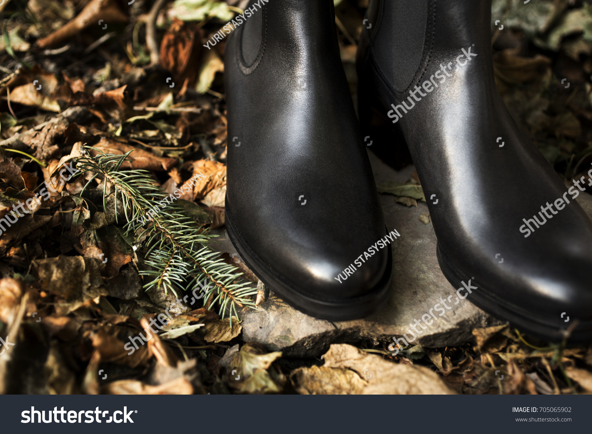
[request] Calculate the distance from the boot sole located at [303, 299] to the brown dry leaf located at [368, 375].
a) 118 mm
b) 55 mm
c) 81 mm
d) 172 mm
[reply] b) 55 mm
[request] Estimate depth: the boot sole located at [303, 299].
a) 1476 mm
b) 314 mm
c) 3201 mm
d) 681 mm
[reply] b) 314 mm
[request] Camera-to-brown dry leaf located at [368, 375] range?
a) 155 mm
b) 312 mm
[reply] b) 312 mm
